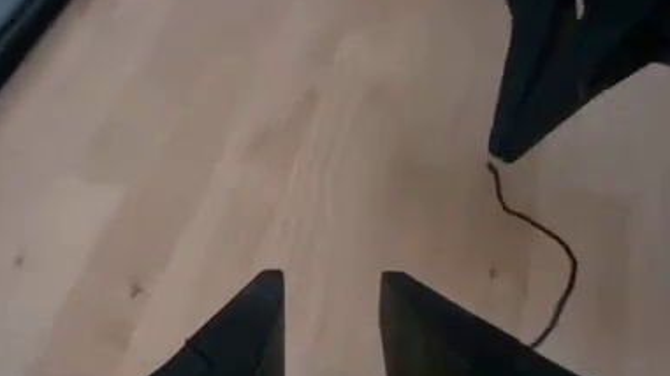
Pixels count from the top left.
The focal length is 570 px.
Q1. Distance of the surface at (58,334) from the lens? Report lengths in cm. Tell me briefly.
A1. The depth of the surface at (58,334) is 26.8 cm.

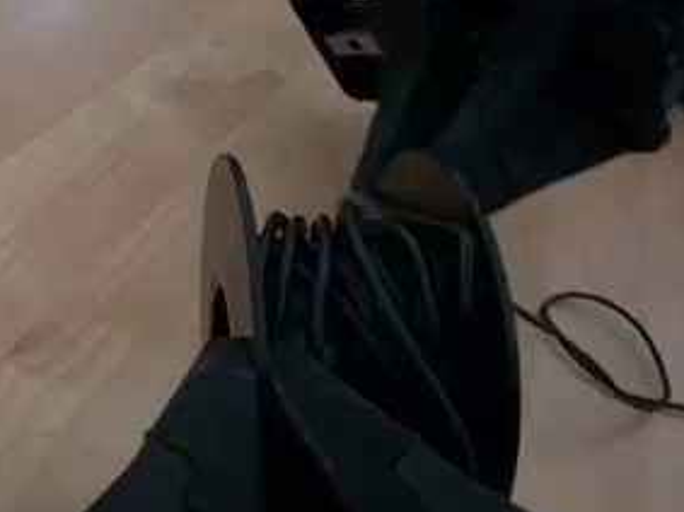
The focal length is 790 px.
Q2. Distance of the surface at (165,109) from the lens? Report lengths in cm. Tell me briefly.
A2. The depth of the surface at (165,109) is 27.7 cm.

